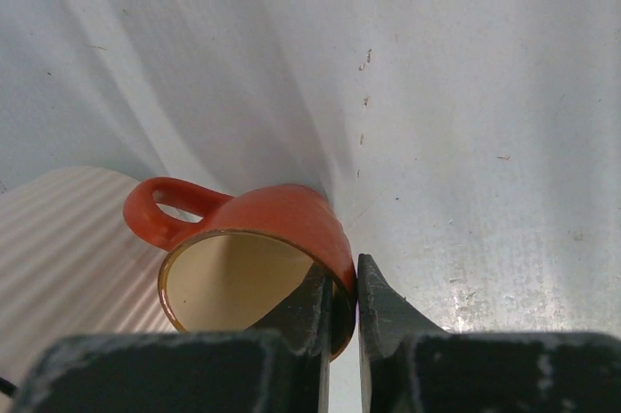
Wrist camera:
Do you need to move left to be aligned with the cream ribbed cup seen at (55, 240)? Yep.
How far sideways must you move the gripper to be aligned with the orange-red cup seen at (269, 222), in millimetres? 23 to the left
